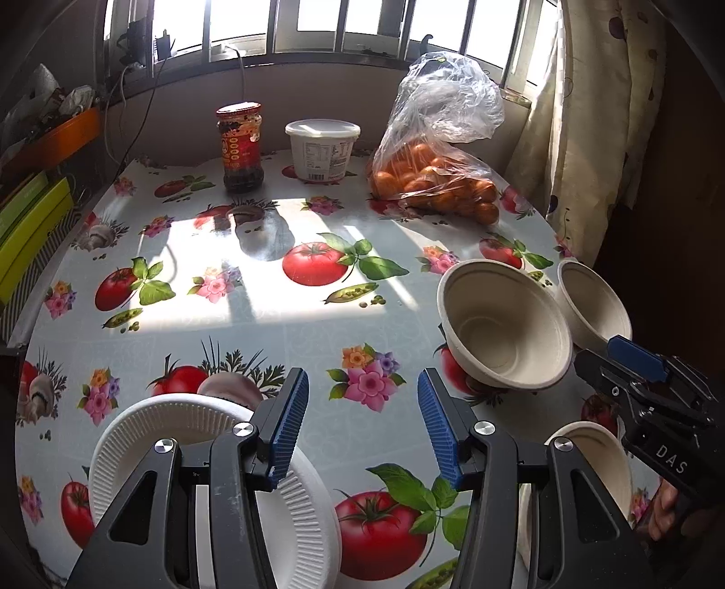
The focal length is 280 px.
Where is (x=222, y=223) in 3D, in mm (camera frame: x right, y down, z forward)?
(-181, -106, 322)

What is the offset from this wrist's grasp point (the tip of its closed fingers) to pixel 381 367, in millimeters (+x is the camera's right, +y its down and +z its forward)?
(17, 16, 88)

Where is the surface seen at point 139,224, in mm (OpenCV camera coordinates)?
(-338, -120, 313)

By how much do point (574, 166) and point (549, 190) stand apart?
11.5 cm

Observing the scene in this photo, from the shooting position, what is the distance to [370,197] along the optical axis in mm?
400

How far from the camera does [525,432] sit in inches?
7.37

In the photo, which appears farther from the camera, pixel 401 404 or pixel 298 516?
pixel 401 404

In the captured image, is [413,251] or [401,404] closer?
[401,404]

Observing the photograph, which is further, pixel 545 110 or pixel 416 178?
pixel 545 110

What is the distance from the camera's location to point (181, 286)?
24.7 centimetres

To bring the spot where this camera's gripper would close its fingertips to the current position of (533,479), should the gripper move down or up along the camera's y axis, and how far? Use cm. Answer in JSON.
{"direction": "down", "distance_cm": 1.8}

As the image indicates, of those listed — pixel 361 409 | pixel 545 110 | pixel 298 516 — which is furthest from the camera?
pixel 545 110

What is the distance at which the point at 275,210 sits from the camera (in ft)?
1.143

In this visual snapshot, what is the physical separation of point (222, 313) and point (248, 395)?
86 millimetres

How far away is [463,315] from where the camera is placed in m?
0.246

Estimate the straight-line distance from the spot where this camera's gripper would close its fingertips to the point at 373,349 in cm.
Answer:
9.8

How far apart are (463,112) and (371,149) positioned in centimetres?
33.4

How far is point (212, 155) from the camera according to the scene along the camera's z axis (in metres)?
0.481

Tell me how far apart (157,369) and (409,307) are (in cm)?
23.9

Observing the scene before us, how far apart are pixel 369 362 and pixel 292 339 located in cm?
6.6

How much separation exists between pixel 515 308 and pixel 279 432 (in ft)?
0.803

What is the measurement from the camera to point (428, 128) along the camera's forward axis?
335 mm

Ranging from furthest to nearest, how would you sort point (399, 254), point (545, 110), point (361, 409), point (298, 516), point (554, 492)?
1. point (545, 110)
2. point (399, 254)
3. point (361, 409)
4. point (298, 516)
5. point (554, 492)

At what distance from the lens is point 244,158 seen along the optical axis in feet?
1.114

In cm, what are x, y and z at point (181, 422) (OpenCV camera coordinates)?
(-11.4, 7.6, 13.9)

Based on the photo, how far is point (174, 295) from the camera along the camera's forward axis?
0.783ft

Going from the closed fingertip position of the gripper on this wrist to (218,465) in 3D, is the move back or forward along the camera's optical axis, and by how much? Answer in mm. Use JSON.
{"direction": "back", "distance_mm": 71}
